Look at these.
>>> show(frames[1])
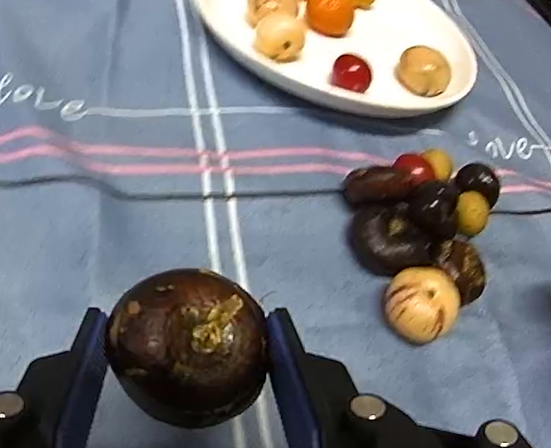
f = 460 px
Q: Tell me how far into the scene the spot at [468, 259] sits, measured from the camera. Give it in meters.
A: 0.261m.
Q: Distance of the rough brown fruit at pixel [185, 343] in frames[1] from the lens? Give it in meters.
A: 0.104m.
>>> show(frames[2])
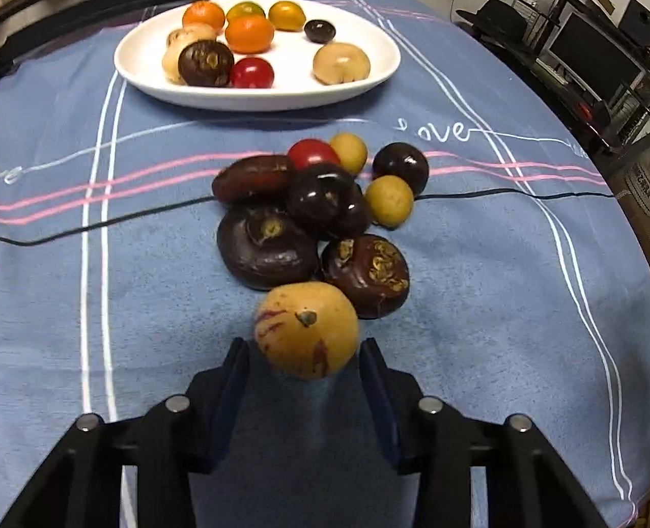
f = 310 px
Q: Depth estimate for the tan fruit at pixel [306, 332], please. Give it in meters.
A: 0.112m.
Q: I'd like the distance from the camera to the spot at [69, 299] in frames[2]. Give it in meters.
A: 0.120m.
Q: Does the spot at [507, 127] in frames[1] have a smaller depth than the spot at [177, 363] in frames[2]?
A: No.
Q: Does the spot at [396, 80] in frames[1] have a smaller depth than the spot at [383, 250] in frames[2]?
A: No.
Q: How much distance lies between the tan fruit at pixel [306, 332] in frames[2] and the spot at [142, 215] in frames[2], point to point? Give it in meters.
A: 0.113m.
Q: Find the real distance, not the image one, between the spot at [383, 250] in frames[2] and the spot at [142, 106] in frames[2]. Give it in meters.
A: 0.205m.
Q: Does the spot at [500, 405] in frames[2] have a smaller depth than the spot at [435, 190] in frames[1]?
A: Yes.
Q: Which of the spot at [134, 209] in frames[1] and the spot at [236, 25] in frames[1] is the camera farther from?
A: The spot at [236, 25] in frames[1].
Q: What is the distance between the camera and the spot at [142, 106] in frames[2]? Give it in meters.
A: 0.186m.
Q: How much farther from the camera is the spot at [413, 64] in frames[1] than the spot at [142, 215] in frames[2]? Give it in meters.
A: 0.197m.
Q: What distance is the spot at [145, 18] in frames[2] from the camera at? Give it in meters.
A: 0.281m.
